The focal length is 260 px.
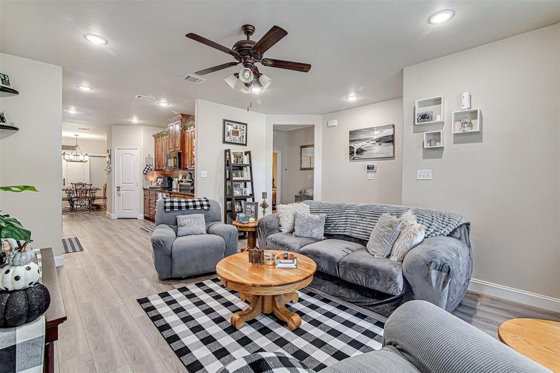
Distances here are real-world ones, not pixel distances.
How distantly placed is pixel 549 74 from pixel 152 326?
13.9ft

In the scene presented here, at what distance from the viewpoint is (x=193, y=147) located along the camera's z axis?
5.61 meters

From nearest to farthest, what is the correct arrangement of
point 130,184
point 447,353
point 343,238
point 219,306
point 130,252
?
point 447,353, point 219,306, point 343,238, point 130,252, point 130,184

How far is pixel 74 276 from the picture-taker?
3178 mm

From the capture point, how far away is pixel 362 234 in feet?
9.86

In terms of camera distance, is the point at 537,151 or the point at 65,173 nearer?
the point at 537,151

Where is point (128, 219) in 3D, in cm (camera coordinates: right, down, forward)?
(-427, 94, 733)

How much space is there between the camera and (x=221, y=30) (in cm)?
258

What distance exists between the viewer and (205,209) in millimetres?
3799

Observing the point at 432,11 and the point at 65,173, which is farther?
the point at 65,173

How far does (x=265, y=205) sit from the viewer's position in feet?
14.1

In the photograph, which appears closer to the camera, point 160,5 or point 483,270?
point 160,5

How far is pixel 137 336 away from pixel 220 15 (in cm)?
275

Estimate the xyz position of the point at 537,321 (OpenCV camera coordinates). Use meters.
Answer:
(1.34, 0.70, 1.36)

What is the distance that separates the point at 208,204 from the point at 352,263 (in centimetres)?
228

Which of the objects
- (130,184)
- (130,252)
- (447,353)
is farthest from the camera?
(130,184)

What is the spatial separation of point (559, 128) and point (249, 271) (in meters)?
3.13

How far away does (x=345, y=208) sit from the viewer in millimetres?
3400

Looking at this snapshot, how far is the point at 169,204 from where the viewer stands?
355cm

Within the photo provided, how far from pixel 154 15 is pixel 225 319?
276 cm

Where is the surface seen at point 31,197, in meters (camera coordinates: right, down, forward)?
(-3.19, 0.14, 3.34)

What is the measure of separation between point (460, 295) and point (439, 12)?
2.51 metres

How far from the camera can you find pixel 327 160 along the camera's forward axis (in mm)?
5711
